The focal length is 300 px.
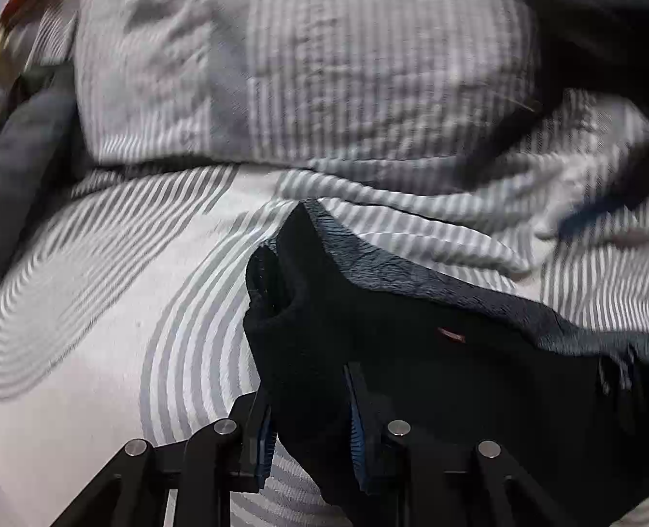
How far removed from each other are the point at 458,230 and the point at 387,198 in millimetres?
81

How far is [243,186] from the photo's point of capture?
325 millimetres

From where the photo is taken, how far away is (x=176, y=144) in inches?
11.98

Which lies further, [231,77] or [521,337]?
[231,77]

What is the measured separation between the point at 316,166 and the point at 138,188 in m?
0.227

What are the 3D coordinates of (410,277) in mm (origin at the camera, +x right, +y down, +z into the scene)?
(62, 9, 208)

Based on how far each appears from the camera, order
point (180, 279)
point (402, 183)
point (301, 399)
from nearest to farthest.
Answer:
point (301, 399) → point (180, 279) → point (402, 183)

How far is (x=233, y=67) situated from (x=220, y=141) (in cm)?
8.7

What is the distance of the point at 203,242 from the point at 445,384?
0.803 feet

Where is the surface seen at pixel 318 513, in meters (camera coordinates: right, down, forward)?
(-0.002, 0.142, 0.124)

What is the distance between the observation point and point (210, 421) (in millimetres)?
168

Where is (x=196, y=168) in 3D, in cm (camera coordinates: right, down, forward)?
(-15.5, -12.1, 32.6)

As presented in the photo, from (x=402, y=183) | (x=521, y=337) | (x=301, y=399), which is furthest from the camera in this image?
(x=402, y=183)

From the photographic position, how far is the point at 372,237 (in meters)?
0.274

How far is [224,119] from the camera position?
285 mm

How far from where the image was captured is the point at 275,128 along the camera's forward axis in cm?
28.4

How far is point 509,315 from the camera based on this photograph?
7.52 inches

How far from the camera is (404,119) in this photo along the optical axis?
25.4 cm

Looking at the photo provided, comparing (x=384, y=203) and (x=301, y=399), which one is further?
(x=384, y=203)

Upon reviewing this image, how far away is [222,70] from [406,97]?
7.62 inches

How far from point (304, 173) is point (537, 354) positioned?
285 mm

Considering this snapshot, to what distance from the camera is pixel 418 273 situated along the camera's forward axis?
0.212 metres

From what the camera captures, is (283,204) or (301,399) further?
(283,204)
